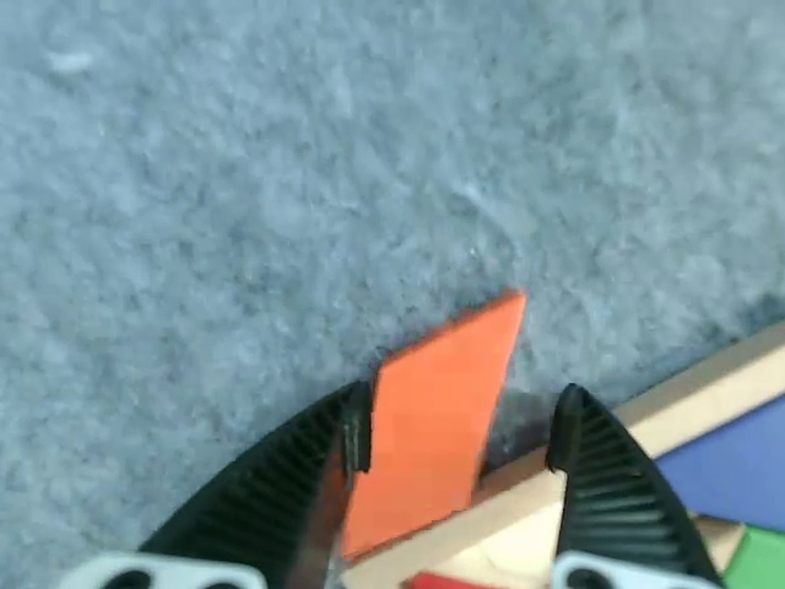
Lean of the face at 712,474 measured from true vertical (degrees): 89 deg
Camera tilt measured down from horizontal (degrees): 74 deg
